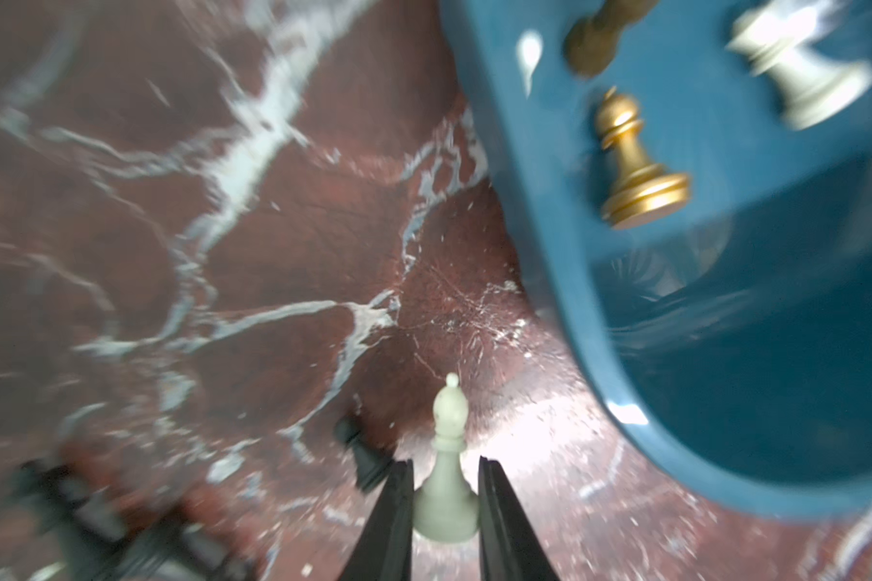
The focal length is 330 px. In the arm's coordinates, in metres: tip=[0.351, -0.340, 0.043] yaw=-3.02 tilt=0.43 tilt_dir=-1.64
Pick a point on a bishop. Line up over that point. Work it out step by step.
Bishop: at (446, 453)
Where the gripper would land: (445, 472)
Error right in the image ≈ 0.001 m
Error up in the image ≈ 0.007 m
Image right, in the arm's axes = (cos(yaw), sin(yaw)) = (cos(-3.02), sin(-3.02)) = (-0.993, -0.121)
Image up, in the arm's axes = (-sin(yaw), cos(yaw)) = (0.121, -0.993)
Move = error right × image right + error up × image up = 0.001 × (-0.993, -0.121) + 0.007 × (0.121, -0.993) = (0.000, -0.007) m
Goal = tip + move = (0.351, -0.340) + (0.000, -0.007) = (0.351, -0.347) m
Length of the move = √(0.000² + (-0.007)²) = 0.007 m
Lined up before moving (within 0.02 m)? 0.007 < 0.02, so yes
